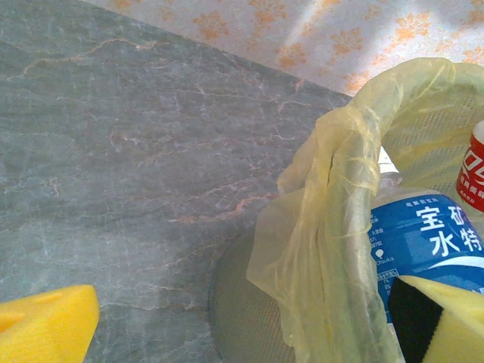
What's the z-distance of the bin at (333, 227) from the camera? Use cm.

11.7

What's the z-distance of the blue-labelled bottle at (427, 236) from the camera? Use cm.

12.4

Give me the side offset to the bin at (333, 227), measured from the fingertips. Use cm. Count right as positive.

3.6

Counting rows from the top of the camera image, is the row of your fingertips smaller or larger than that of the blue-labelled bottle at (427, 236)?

larger

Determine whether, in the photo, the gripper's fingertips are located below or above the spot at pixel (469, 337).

above

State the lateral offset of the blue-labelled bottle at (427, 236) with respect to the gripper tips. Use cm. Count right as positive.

7.8

